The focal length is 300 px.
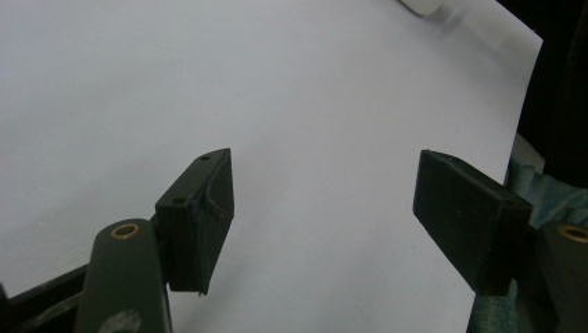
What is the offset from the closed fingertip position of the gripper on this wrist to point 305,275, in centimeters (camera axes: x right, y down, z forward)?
(-0.4, 5.7, 5.1)

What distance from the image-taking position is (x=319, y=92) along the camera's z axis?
0.757ft

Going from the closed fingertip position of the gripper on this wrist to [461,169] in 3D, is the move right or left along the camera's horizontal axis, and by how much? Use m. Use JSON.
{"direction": "right", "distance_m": 0.037}

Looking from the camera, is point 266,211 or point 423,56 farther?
point 423,56

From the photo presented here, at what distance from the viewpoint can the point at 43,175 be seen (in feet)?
0.451

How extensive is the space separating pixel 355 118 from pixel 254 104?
0.080 m

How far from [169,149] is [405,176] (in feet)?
0.536

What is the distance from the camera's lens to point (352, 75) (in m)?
0.254

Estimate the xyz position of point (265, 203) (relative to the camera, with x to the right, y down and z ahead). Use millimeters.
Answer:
(-16, 21, 173)

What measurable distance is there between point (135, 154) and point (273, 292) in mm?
101

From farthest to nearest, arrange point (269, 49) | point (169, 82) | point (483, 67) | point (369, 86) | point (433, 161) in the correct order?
point (483, 67), point (369, 86), point (269, 49), point (169, 82), point (433, 161)

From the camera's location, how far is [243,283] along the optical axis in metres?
0.149

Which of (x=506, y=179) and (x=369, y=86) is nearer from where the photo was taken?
(x=369, y=86)

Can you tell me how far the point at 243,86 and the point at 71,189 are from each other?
116mm

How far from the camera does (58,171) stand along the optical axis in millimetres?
141

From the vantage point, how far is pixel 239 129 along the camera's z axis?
0.189m

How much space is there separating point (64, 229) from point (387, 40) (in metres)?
0.298

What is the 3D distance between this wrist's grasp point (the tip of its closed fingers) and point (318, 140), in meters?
0.099

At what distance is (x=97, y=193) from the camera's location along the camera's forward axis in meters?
0.142

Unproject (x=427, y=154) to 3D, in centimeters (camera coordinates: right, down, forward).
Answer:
(4.5, -0.4, 10.2)

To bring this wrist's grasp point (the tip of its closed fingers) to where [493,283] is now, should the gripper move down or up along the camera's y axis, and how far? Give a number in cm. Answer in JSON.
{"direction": "down", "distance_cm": 2.8}

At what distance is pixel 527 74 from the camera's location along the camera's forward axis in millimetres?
387

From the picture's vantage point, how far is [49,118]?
149 millimetres

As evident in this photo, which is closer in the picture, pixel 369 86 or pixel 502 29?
pixel 369 86

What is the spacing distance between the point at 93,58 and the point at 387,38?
0.835 ft

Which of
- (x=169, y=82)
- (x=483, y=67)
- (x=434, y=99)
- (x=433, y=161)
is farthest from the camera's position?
(x=483, y=67)

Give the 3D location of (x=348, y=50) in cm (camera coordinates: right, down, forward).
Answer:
(4.9, -10.3, 26.8)
